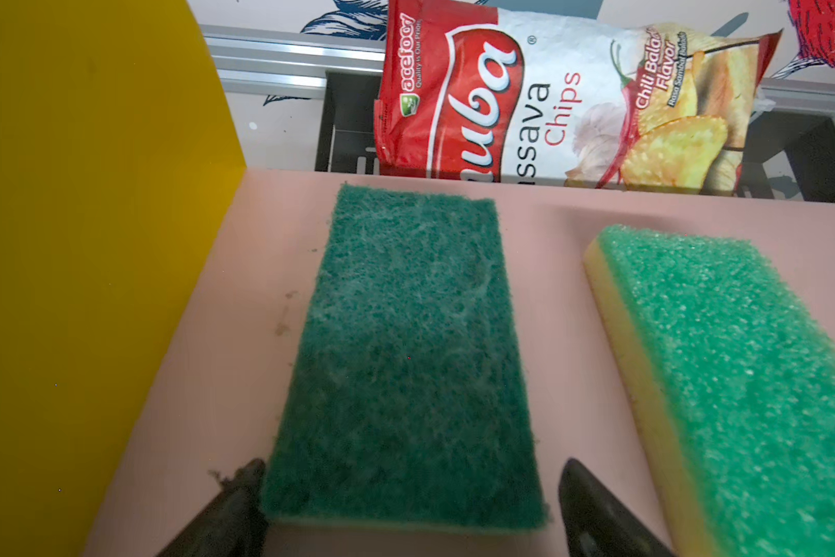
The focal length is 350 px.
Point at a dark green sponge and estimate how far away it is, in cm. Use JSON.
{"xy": [406, 445], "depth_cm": 9.2}
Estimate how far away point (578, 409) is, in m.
0.121
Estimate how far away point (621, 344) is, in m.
0.130
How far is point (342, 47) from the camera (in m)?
0.267
